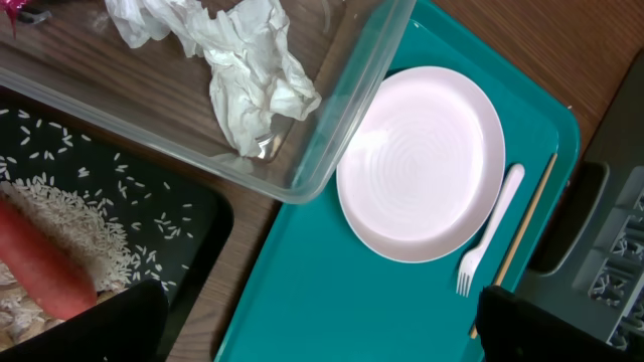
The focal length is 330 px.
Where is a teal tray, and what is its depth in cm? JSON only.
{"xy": [338, 305], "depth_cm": 32.8}
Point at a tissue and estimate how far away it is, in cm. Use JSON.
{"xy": [263, 86], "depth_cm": 25.8}
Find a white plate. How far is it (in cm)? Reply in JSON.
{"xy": [421, 167], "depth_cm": 32.7}
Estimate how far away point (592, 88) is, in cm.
39.6
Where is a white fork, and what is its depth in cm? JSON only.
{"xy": [473, 257], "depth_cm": 36.4}
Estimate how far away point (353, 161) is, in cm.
30.1
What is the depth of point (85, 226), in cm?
24.1
